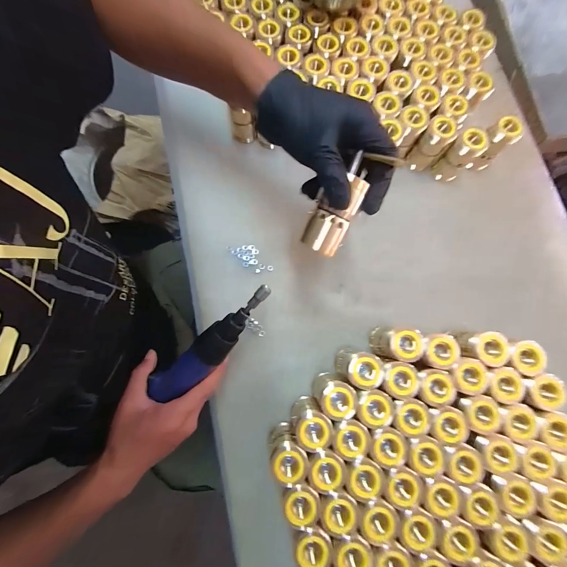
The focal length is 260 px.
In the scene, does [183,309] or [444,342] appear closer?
[444,342]

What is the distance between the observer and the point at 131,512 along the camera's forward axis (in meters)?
1.457

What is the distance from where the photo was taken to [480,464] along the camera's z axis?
0.937 ft

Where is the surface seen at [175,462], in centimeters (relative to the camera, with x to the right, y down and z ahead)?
(-19.8, 32.9, 47.2)

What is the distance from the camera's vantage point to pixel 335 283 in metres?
0.380

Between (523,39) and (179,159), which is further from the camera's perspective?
(523,39)

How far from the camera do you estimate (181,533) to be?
1360 millimetres

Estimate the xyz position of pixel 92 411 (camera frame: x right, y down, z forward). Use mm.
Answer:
(-262, 176, 354)

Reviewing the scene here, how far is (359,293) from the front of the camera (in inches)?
15.10

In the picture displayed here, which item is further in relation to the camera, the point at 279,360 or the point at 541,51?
the point at 541,51

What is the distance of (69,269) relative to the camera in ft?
0.905

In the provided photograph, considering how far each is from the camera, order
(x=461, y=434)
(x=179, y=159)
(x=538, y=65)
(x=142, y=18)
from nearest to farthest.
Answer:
(x=142, y=18) → (x=461, y=434) → (x=179, y=159) → (x=538, y=65)

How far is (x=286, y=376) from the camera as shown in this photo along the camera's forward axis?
1.186 ft

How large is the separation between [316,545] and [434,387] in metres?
0.214

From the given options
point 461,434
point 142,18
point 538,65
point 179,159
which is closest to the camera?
point 142,18

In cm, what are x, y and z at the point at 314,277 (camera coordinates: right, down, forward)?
(4.5, -1.0, 38.0)

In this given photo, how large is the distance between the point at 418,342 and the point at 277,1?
1.758 feet

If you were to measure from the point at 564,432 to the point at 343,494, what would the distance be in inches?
10.12

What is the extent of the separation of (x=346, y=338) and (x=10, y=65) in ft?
1.816

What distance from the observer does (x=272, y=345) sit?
1.191 ft

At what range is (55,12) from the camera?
279 mm

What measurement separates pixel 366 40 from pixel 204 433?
28.58 inches

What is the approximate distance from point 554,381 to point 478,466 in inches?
5.29
